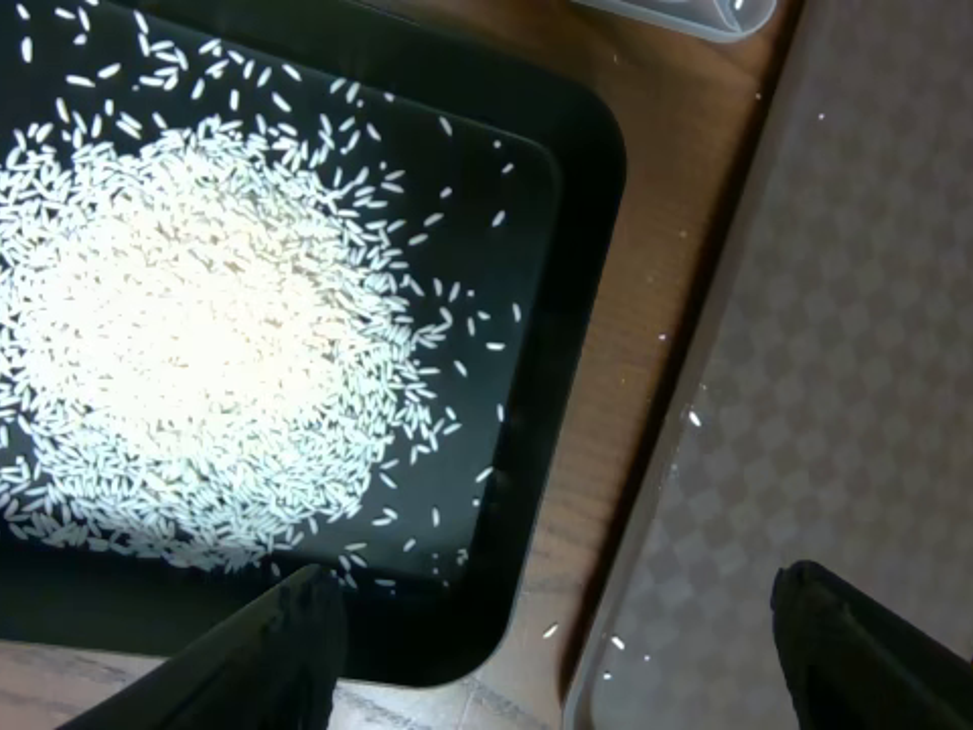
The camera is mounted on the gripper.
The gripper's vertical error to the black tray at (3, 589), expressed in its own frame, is 7.3 cm down.
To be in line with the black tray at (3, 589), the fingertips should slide 16.4 cm to the left.
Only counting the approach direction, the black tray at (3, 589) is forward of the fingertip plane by 7.4 cm.
